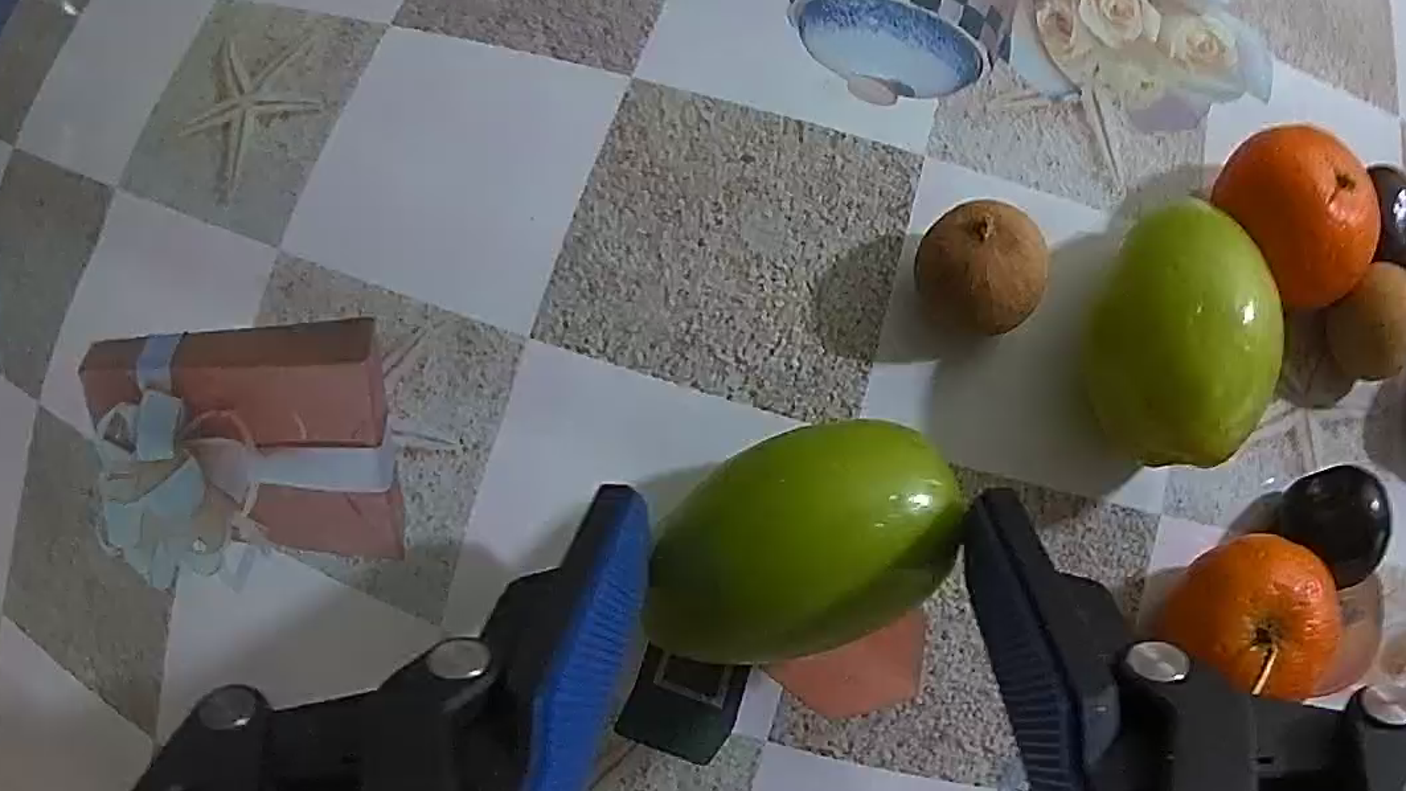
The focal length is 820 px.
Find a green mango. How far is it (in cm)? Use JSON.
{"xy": [806, 540], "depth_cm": 11.0}
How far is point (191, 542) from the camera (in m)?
0.138
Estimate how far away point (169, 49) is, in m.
0.173
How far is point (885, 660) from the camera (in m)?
0.143
